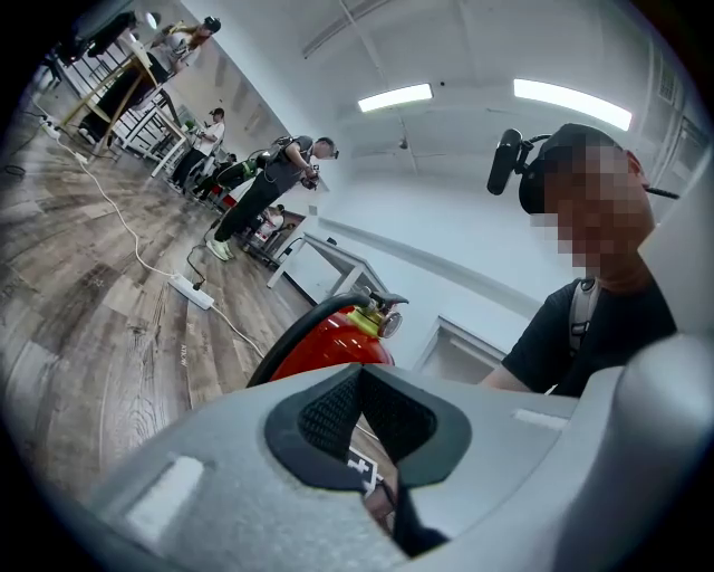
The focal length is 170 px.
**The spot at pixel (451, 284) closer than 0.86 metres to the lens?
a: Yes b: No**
b

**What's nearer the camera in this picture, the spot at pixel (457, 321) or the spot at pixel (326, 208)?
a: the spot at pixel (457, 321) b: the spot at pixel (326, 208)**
a

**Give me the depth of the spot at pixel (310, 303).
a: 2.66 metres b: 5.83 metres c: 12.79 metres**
a

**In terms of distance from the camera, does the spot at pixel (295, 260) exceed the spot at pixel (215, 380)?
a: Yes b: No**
a

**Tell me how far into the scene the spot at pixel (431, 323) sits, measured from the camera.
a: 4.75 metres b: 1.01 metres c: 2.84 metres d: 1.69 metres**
d

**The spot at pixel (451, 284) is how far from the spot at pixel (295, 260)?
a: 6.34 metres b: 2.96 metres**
b

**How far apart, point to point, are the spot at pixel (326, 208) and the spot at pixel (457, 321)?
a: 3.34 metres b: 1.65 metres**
a

